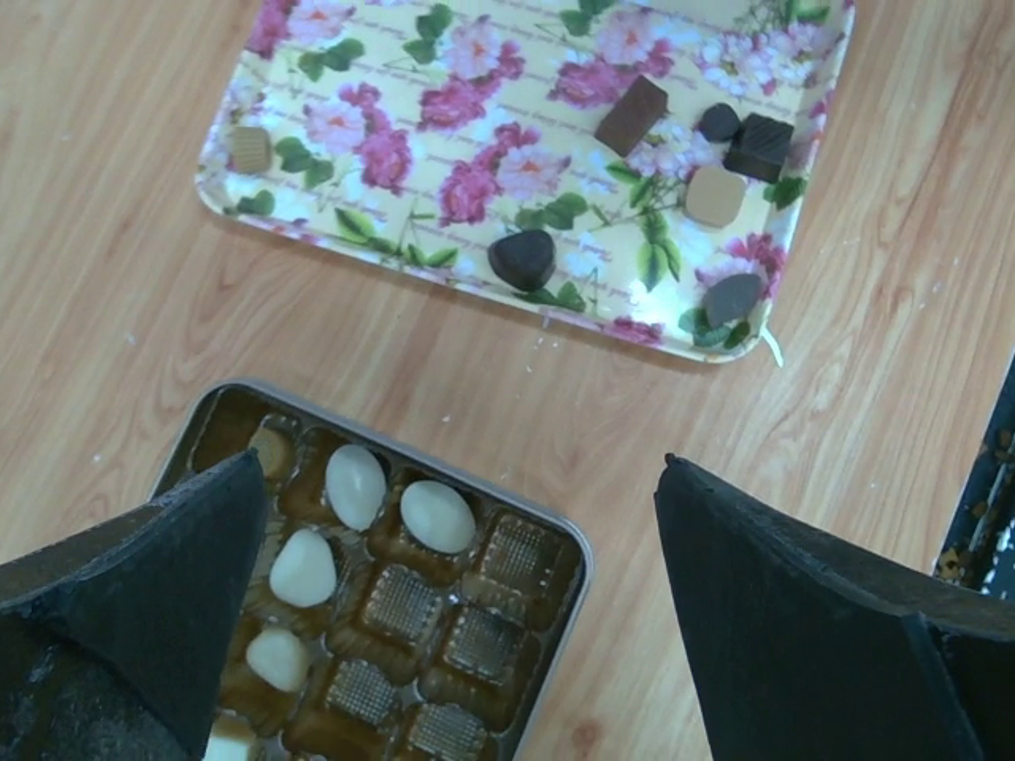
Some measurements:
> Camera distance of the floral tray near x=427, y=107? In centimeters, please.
Roughly 36.2cm.
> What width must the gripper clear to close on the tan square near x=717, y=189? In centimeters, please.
Roughly 2.5cm.
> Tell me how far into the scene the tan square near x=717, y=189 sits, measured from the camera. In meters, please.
Roughly 0.335m.
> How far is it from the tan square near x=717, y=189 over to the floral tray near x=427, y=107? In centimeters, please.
Roughly 15.5cm.
